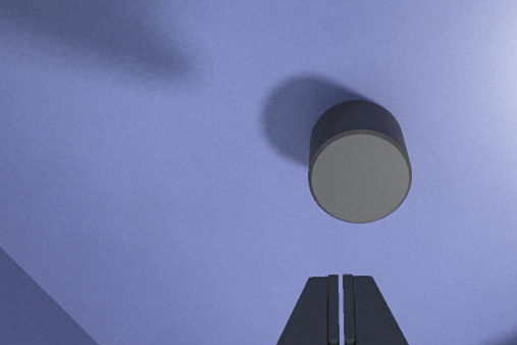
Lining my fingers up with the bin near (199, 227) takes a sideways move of 5 centimeters to the left.
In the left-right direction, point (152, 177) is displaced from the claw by 6 centimeters to the left.
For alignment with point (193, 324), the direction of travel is left.
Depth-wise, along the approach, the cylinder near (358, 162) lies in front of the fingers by 6 centimeters.
